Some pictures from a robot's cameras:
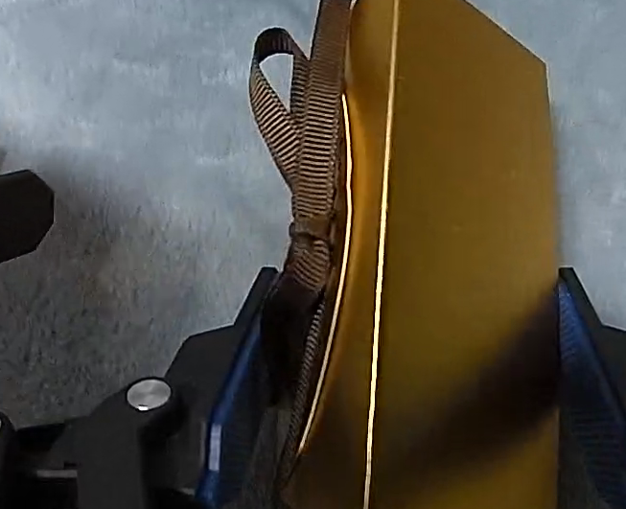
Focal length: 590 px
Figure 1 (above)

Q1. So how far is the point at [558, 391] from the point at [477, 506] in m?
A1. 0.029 m

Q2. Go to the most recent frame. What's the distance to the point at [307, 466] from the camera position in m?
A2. 0.089 m

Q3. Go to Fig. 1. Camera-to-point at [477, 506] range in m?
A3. 0.089 m

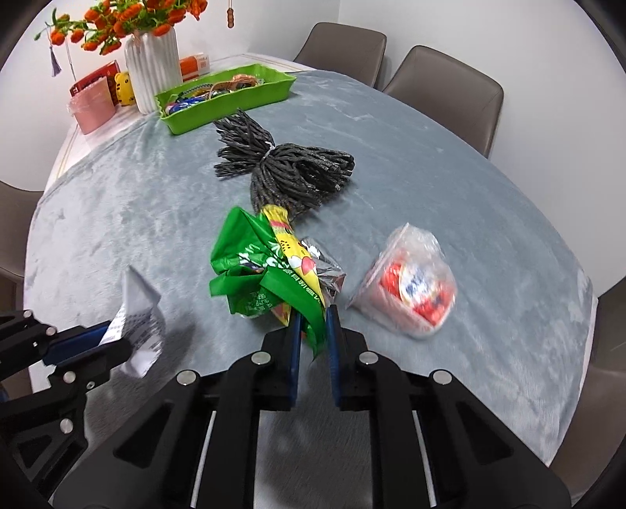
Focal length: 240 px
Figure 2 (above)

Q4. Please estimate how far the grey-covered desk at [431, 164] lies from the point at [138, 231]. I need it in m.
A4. 0.386 m

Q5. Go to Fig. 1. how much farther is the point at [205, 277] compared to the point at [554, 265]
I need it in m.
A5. 0.032 m

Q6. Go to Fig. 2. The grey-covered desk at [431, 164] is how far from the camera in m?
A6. 0.300 m

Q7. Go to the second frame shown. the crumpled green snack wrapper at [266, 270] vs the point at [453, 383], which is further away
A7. The crumpled green snack wrapper at [266, 270]

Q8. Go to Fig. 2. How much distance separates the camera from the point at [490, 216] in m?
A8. 0.257 m

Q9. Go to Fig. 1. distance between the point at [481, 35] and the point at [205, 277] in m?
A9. 0.083 m

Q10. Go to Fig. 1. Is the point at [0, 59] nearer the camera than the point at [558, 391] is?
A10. No

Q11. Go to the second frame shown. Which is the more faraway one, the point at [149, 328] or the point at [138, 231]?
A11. The point at [138, 231]

